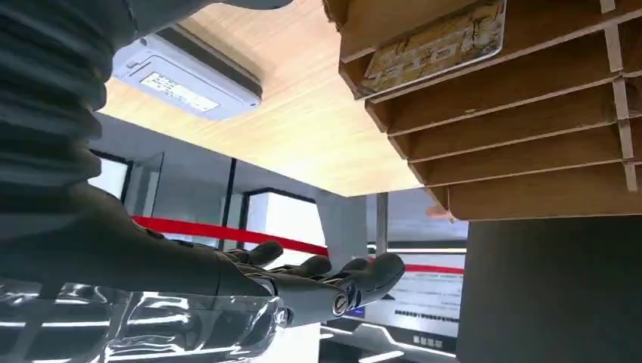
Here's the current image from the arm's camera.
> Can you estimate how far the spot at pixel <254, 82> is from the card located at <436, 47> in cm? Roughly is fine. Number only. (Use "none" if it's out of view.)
23
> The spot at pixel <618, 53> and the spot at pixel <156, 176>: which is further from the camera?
spot at pixel <156, 176>
